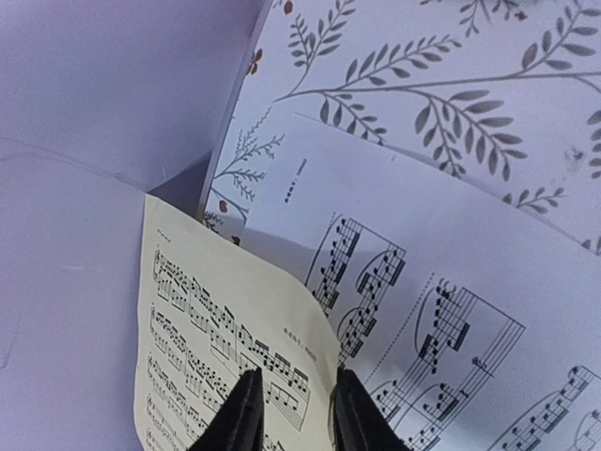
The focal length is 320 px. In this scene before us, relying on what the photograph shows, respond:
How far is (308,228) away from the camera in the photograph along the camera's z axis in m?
0.131

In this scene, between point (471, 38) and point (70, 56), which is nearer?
point (471, 38)

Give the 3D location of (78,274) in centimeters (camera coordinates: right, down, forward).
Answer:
(-17.0, 4.2, 20.6)

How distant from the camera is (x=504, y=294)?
0.081 meters

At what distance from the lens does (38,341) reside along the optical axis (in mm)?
192

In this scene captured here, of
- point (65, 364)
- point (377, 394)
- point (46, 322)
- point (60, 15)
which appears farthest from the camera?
point (65, 364)

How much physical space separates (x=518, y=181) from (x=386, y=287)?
56 mm

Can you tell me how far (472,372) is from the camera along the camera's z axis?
0.084 m

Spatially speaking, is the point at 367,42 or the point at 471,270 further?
the point at 367,42

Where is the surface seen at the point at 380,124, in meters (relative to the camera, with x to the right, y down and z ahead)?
(0.030, -0.035, 0.111)

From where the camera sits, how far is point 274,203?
0.470 ft

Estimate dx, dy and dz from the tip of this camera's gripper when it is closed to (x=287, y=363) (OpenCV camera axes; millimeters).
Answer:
(-4, 7, 31)

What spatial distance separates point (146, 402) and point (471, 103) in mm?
320

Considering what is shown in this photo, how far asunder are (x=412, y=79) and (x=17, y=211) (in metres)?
0.239

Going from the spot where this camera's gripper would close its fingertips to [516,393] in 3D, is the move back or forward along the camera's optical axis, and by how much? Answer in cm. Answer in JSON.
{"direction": "back", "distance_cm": 2.0}

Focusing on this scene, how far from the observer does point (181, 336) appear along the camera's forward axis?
0.188 metres

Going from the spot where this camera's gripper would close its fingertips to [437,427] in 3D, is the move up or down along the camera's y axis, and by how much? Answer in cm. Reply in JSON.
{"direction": "down", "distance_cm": 2.0}

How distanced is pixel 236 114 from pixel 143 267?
0.144 metres

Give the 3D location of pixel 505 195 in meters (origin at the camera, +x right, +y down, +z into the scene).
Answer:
(0.062, -0.008, 0.082)

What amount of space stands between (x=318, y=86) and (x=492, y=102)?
0.239ft

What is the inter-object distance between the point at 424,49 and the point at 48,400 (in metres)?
0.384

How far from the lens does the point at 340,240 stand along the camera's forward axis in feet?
0.394

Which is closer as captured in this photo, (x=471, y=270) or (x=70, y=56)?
(x=471, y=270)

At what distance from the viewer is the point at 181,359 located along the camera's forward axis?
0.189m

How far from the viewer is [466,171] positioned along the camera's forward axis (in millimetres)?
91

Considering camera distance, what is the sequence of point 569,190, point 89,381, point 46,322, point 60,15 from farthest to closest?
point 89,381 > point 46,322 > point 60,15 > point 569,190

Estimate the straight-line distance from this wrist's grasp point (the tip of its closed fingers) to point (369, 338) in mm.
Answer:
31
